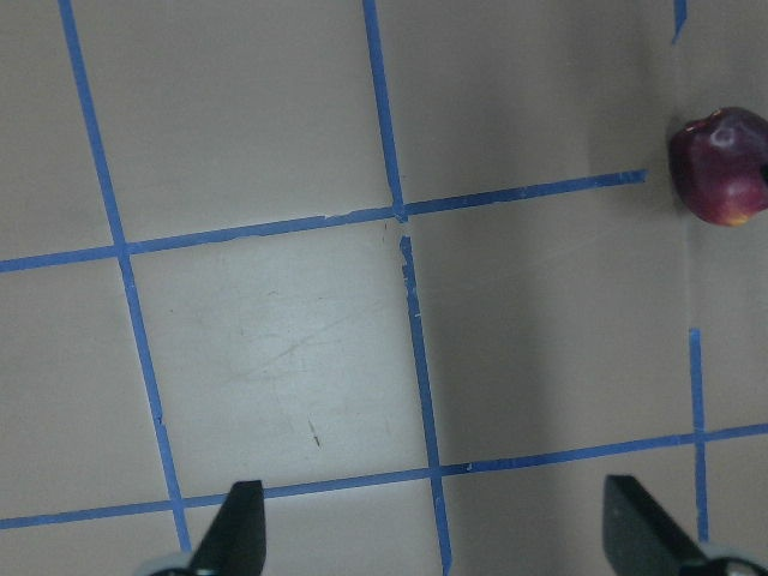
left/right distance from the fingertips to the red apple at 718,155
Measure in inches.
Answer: 8.8 in right
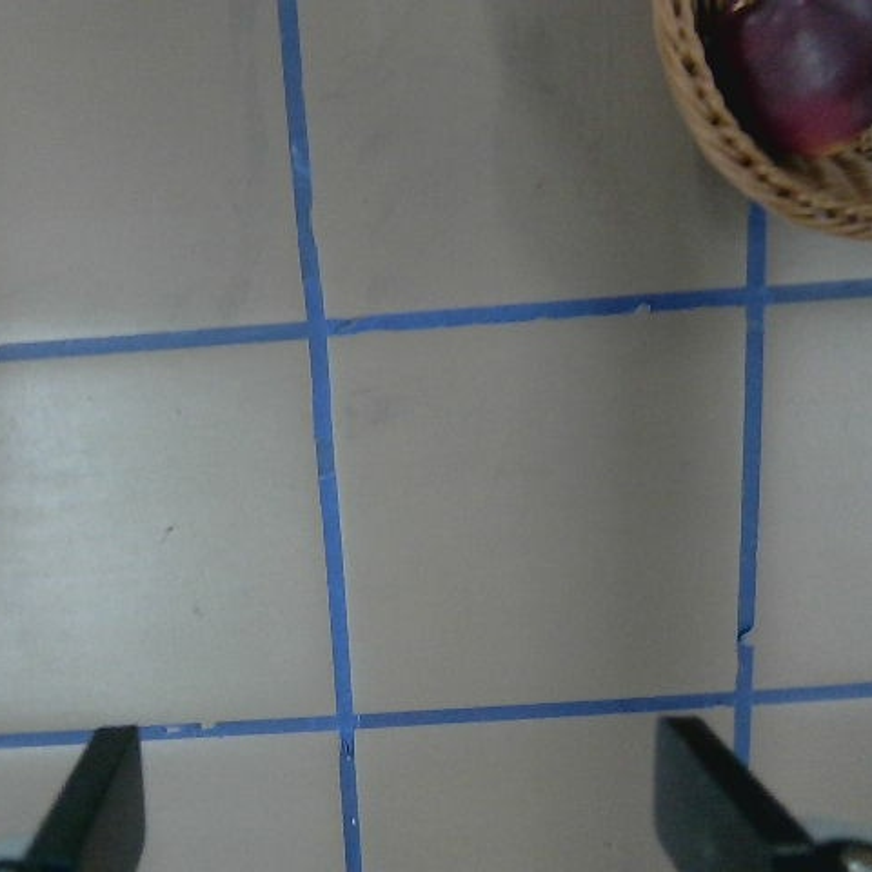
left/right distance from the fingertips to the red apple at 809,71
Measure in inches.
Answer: 7.8 in right
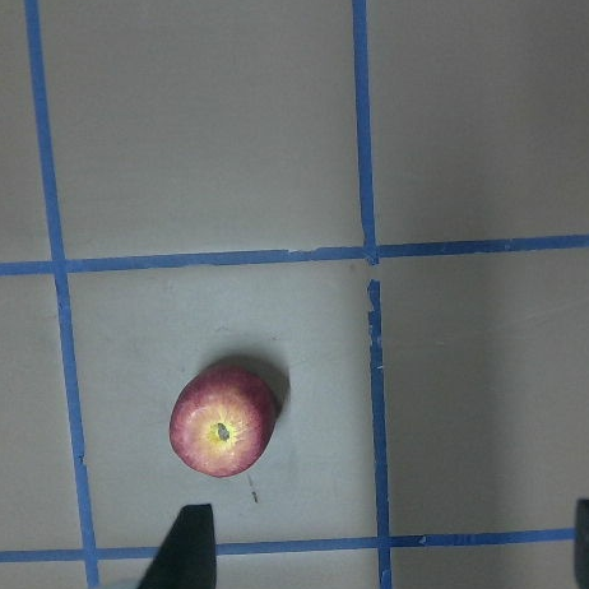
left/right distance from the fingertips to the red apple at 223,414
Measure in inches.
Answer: 3.9 in left
